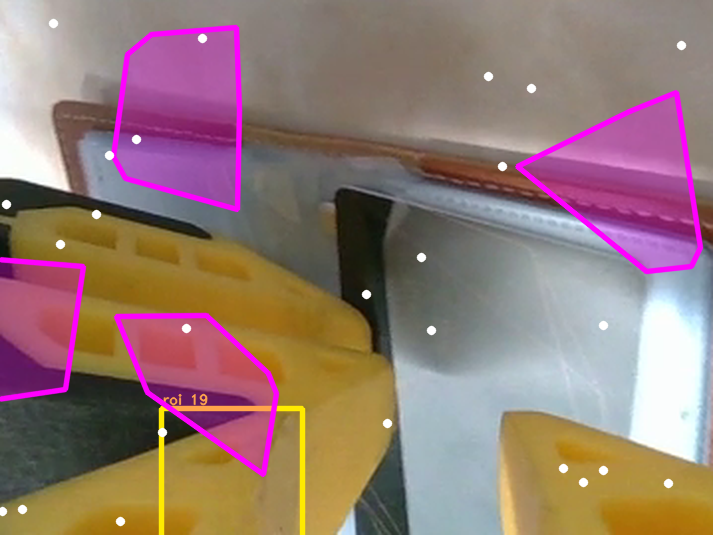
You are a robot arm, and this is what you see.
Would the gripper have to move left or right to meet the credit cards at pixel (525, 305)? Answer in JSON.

{"answer": "right"}

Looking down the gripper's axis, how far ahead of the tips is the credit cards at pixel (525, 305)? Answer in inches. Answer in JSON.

{"answer_in": 1.1}

